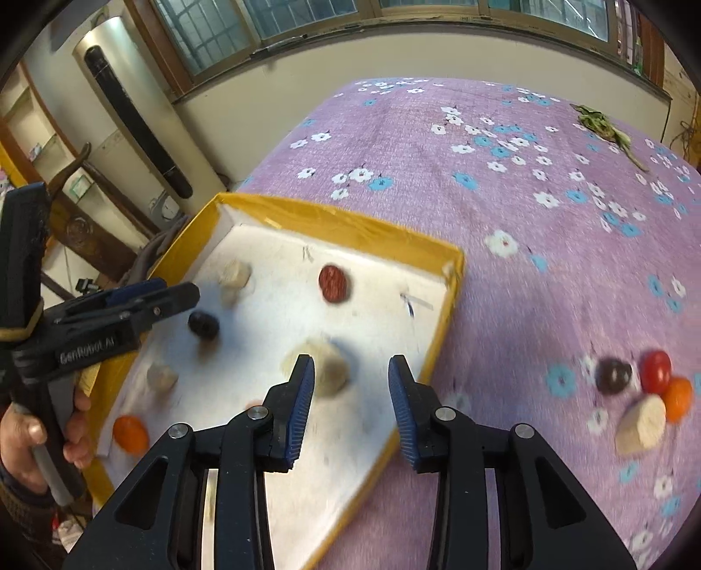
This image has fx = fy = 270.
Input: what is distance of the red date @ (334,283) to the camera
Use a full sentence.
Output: The picture puts the red date @ (334,283) at a depth of 18.1 centimeters.
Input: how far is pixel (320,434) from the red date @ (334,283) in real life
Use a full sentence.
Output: The vector from the red date @ (334,283) to pixel (320,434) has a length of 9.8 centimeters.
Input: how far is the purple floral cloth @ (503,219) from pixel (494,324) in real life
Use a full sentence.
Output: As the crow flies, pixel (494,324) to the purple floral cloth @ (503,219) is 9.5 centimeters.
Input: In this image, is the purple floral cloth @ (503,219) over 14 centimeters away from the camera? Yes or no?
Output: Yes
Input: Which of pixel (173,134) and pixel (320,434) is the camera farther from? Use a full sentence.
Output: In terms of distance to the camera, between pixel (173,134) and pixel (320,434) the larger belongs to pixel (173,134).
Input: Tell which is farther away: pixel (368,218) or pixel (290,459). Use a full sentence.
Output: In this photo, of pixel (368,218) and pixel (290,459), the more distant one is pixel (368,218).
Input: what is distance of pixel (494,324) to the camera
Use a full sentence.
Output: By my estimate, pixel (494,324) is 15.3 centimeters from the camera.
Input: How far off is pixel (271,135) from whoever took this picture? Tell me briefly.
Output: Pixel (271,135) sits 132.6 centimeters from the camera.
